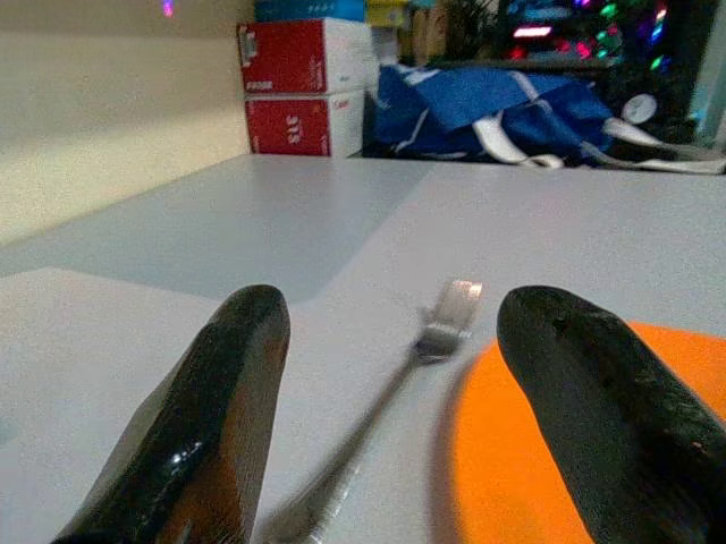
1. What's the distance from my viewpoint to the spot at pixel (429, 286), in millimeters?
331 millimeters
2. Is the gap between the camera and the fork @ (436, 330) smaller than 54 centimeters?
Yes
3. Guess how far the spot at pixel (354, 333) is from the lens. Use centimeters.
27.7 centimeters
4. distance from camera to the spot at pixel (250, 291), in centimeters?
9.3 centimeters
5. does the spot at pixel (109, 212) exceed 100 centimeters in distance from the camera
No
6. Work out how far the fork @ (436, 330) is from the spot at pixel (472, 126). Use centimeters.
56.0 centimeters
